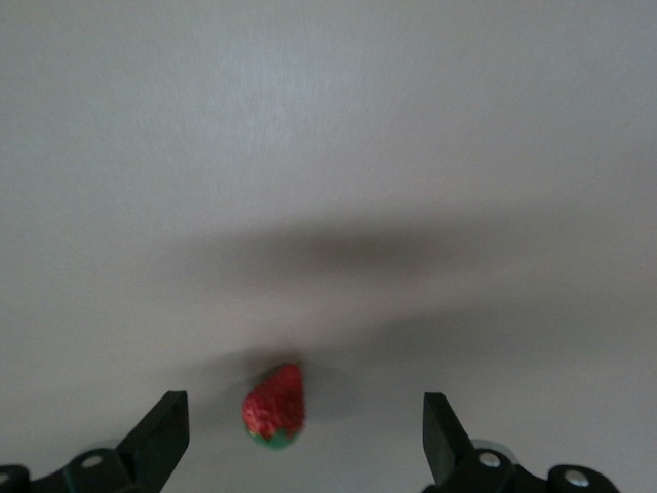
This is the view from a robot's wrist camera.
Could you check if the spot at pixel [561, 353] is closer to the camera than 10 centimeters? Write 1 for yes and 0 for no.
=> 0
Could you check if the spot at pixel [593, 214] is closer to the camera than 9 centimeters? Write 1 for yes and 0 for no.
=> 0
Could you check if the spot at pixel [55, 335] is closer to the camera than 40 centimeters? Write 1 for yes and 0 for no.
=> 1
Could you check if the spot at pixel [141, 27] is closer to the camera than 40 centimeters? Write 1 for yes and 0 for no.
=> 1
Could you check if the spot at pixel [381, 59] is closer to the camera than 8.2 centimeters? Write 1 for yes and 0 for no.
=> 0
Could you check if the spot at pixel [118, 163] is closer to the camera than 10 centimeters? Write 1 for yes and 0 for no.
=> 0
